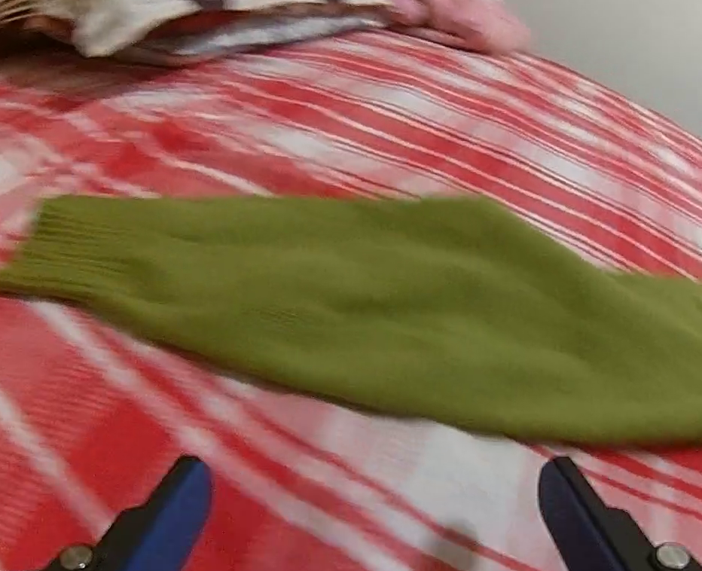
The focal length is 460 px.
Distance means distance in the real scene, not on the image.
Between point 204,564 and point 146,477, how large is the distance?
0.031 meters

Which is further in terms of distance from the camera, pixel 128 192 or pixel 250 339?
pixel 128 192

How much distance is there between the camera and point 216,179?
9.48 inches

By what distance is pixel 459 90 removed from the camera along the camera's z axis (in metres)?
0.494

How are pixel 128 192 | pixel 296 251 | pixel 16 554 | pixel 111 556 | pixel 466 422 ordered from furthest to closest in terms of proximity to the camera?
pixel 128 192, pixel 296 251, pixel 466 422, pixel 16 554, pixel 111 556

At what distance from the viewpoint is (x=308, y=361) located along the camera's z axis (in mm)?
153

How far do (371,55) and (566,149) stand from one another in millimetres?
286

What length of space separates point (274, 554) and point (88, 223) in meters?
0.164

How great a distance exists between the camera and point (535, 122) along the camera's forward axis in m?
0.470

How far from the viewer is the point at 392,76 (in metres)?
0.484

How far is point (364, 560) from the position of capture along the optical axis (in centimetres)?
10.8

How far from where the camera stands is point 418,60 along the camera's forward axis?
0.584 metres

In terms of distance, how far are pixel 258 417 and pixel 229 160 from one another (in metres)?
0.171

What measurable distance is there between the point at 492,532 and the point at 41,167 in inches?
11.99

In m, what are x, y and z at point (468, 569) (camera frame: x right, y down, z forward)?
(0.033, 0.079, 0.109)

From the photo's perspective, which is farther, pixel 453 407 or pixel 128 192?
pixel 128 192

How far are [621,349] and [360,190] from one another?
0.522 feet

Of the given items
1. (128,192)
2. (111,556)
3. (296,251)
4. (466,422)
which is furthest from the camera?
(128,192)

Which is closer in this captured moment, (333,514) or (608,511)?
(608,511)

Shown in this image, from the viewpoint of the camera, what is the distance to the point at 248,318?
0.527ft

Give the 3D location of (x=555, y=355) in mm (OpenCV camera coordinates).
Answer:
(83, 27, 173)

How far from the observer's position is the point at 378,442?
0.138 metres

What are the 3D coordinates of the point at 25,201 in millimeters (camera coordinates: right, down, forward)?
(-180, -52, 207)
